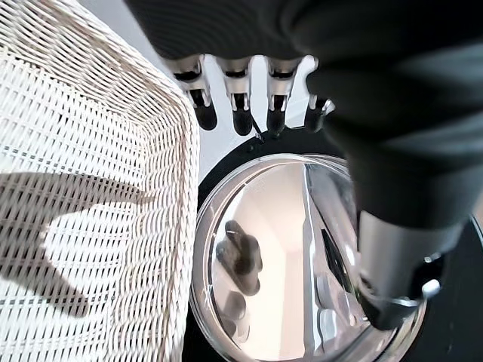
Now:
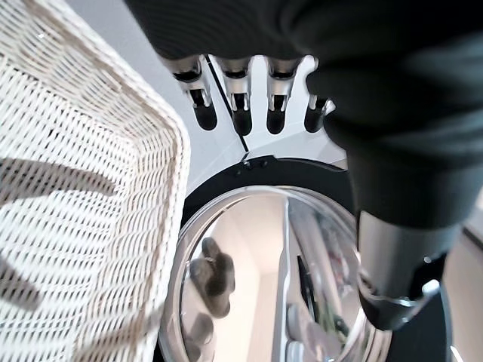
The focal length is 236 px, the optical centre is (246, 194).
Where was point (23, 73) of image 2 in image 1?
[24, 61]
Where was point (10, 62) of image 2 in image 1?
[10, 52]
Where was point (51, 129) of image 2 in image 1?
[60, 114]
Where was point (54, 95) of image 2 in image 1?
[58, 81]
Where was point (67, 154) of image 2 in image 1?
[79, 138]
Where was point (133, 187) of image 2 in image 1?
[148, 168]
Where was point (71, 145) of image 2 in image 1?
[82, 130]
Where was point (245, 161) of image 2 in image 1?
[258, 135]
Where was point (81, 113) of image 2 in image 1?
[86, 97]
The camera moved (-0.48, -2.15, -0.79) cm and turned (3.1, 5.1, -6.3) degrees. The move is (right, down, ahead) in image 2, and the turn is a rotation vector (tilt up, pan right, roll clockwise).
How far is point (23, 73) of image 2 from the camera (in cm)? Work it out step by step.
Same point in image 1: (24, 61)
Lens distortion: small
With the camera's turn undone = (24, 61) rotated by (-3.1, -5.1, 6.3) degrees = (6, 41)
Parallax in y = 41 − 73 = -32 px
Pixels from centre = 41 − 194 = -153 px
Depth = (focal length × move down − pixels from centre × move ahead) ÷ parallax = (236 × (-2.15) − (-153) × (-0.79)) ÷ (-32) = (-507.4 − 120.87) ÷ (-32) = -628.27 ÷ (-32) = 19.6 cm
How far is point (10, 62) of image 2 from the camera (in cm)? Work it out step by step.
Same point in image 1: (10, 52)
Lens distortion: small
With the camera's turn undone = (10, 52) rotated by (-3.1, -5.1, 6.3) degrees = (-8, 29)
Parallax in y = 29 − 62 = -33 px
Pixels from centre = 29 − 194 = -165 px
Depth = (focal length × move down − pixels from centre × move ahead) ÷ parallax = (236 × (-2.15) − (-165) × (-0.79)) ÷ (-33) = (-507.4 − 130.35) ÷ (-33) = -637.75 ÷ (-33) = 19.3 cm
